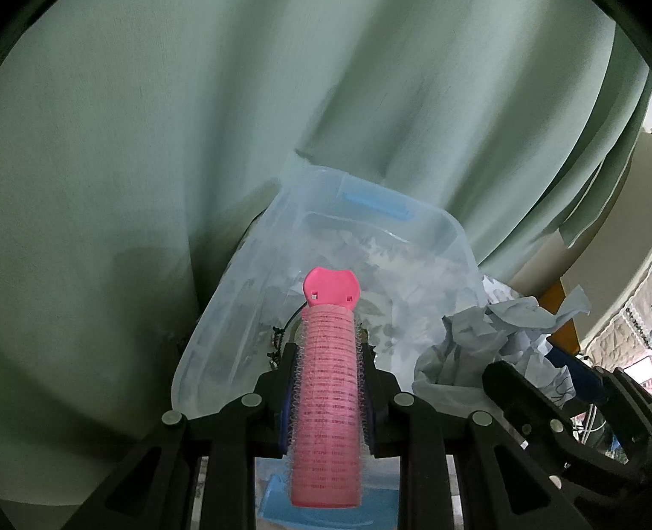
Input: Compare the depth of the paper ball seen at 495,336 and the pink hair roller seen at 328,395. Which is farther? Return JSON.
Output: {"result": "paper ball"}
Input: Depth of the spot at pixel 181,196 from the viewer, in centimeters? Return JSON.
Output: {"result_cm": 30.3}
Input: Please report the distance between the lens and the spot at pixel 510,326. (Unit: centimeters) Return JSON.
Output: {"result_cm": 9.8}
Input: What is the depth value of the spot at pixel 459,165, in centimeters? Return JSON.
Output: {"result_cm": 37.3}
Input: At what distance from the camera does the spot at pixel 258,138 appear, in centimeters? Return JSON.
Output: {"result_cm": 30.7}
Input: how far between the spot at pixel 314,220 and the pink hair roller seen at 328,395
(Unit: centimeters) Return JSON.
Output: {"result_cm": 27.4}
